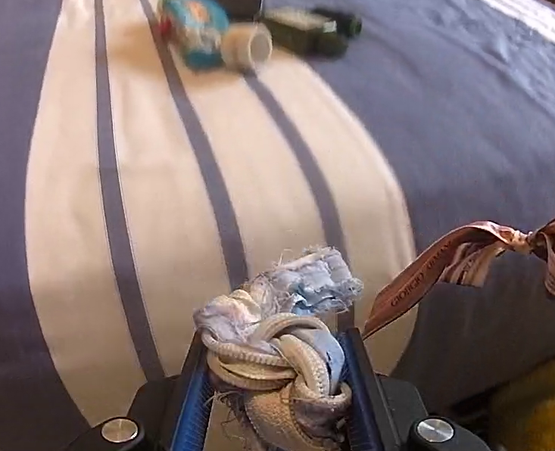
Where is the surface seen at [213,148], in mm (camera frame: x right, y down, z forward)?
(-35, -43, 257)

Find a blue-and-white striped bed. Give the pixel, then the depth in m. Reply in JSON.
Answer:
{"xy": [142, 118], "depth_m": 0.279}

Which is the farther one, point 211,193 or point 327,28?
point 327,28

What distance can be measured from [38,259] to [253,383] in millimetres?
152

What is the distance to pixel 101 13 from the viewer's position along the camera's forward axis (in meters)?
0.442

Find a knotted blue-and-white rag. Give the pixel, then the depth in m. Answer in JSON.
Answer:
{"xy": [275, 345], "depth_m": 0.104}

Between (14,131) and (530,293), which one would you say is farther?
(530,293)

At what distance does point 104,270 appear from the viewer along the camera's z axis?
0.683 feet

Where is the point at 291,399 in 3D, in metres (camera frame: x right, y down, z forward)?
(0.003, 0.038, 0.096)

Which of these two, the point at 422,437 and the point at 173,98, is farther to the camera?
the point at 173,98

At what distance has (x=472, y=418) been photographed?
0.641m

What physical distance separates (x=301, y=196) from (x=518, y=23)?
0.568 meters

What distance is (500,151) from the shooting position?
29.2cm

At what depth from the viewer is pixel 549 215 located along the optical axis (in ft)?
0.937

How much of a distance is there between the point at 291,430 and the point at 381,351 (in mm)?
198

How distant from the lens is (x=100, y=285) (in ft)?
0.679

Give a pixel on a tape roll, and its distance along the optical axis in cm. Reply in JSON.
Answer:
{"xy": [248, 46], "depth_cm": 31.6}

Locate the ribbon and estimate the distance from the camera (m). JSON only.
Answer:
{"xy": [460, 262], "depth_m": 0.183}

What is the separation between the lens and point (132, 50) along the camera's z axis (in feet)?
1.192

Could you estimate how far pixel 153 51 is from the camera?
0.361 meters

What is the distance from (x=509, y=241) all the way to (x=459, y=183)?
100mm

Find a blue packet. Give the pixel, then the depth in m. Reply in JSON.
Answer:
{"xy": [195, 23], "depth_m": 0.338}
